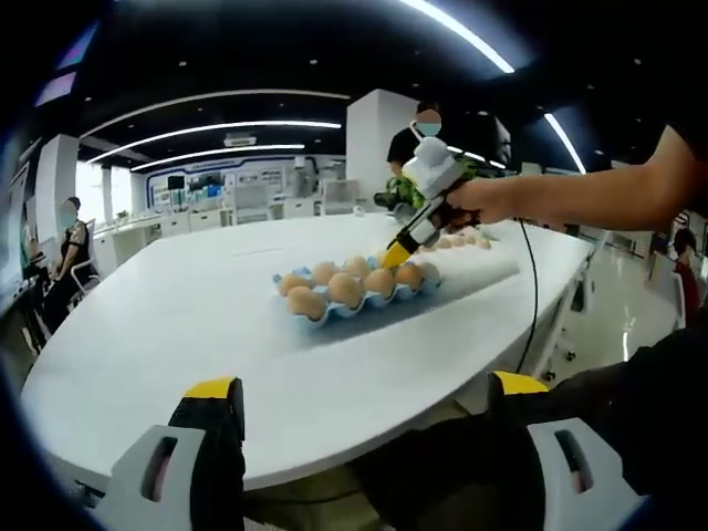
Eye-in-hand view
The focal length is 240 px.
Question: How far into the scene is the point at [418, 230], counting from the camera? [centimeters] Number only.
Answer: 31.4

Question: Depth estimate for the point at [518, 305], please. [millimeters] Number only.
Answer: 342

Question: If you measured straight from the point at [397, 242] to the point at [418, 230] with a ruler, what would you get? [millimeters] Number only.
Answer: 36

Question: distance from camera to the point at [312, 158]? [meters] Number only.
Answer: 6.574

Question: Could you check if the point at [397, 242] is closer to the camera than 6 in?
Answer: No.

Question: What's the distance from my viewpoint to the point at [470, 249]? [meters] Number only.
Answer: 0.520

